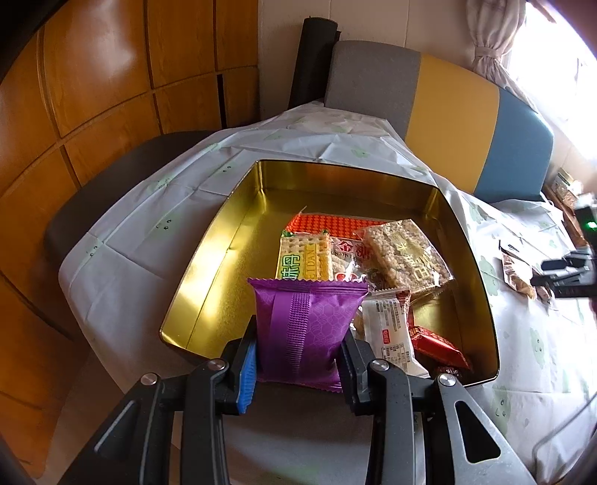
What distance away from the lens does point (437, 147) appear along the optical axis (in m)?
0.728

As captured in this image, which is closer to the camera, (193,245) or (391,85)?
(193,245)

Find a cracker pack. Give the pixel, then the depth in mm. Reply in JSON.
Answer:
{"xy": [304, 257], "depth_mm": 206}

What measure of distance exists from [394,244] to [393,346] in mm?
116

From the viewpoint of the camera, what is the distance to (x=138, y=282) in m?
0.228

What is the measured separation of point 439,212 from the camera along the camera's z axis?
27.9 cm

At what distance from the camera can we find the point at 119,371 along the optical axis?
158mm

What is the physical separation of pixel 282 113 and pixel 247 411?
0.795 m

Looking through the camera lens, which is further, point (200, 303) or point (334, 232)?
point (334, 232)

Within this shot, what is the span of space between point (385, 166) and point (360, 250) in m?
0.262

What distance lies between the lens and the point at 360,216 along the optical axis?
11.78 inches

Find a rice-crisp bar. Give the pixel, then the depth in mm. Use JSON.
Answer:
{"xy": [405, 257], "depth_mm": 218}

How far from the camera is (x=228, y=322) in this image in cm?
20.3

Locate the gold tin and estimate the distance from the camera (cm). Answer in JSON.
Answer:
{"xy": [209, 257], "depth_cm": 21.7}

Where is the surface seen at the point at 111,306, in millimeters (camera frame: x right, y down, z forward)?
(-220, 55, 203)

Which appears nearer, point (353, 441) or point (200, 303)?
point (353, 441)

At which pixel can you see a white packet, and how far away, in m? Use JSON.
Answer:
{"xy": [392, 336], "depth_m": 0.161}

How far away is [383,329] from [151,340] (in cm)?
21.5

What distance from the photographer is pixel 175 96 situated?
2.074 feet

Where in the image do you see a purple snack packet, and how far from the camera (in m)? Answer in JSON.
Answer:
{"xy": [308, 328], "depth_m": 0.087}

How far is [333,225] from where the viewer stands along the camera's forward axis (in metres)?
0.280

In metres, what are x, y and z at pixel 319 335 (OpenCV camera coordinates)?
(0.009, 0.030, 0.087)
